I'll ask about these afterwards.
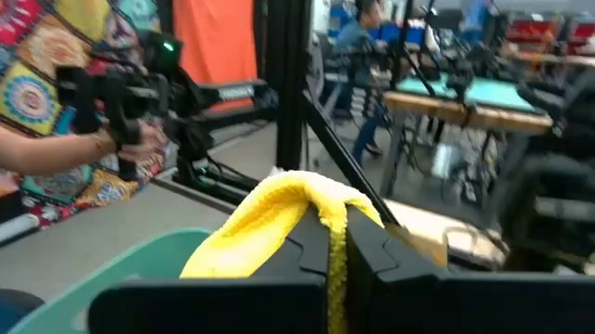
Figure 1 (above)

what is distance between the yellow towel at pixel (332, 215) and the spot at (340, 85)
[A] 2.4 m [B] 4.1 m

[A] 2.4 m

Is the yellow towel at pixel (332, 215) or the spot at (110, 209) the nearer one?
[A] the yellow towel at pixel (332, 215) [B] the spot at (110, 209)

[A] the yellow towel at pixel (332, 215)

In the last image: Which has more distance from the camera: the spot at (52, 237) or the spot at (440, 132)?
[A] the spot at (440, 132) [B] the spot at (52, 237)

[A] the spot at (440, 132)

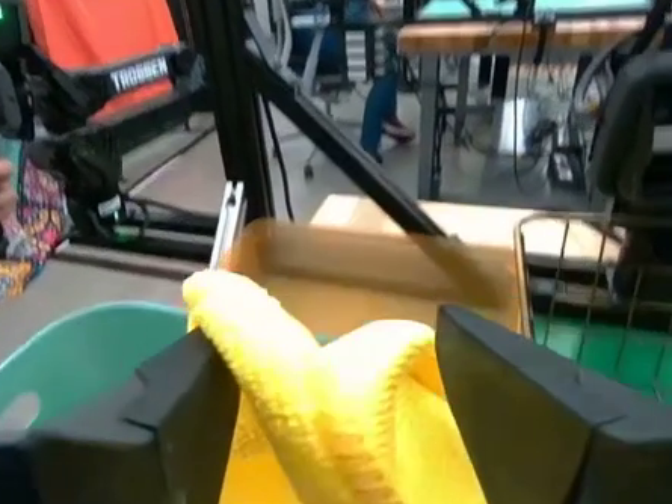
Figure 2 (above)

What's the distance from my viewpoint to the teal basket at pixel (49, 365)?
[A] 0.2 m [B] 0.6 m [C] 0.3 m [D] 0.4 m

[C] 0.3 m

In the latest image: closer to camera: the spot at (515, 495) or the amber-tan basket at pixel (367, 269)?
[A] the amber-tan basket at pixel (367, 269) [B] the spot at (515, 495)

[B] the spot at (515, 495)

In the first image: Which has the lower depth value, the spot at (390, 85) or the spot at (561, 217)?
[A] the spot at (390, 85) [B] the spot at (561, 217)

[B] the spot at (561, 217)

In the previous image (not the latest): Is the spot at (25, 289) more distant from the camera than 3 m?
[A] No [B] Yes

[A] No

